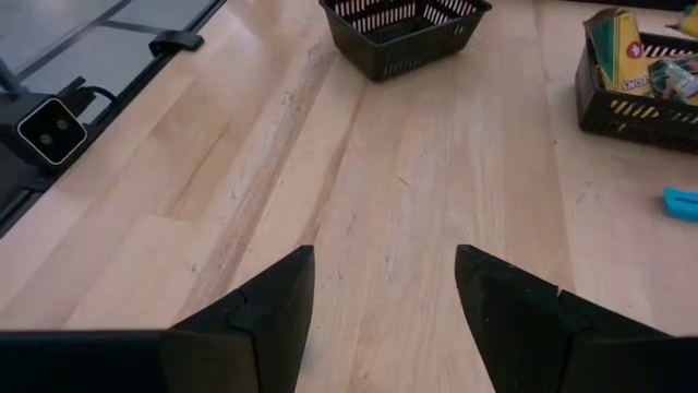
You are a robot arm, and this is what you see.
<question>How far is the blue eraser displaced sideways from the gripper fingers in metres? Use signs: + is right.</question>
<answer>0.249</answer>
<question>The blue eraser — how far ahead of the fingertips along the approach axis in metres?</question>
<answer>0.166</answer>
